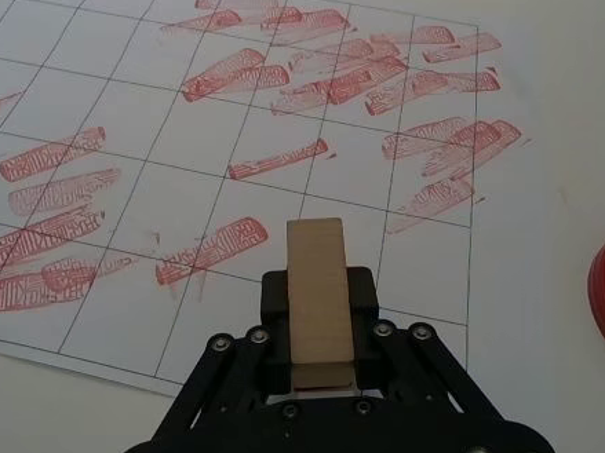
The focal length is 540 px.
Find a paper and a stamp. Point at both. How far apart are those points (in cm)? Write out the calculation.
Paper: at (98, 138), depth ≈ 22.7 cm
Stamp: at (51, 154), depth ≈ 22.2 cm
Gap across the image ≈ 1.9 cm
Depth gap = 22.7 - 22.2 = 0.5 cm
Distance = sqrt(gap across the image^2 + depth gap^2) = sqrt(1.9^2 + 0.5^2) = 2.0 cm
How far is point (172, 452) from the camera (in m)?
0.10
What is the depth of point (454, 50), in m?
0.27
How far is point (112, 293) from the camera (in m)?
0.19
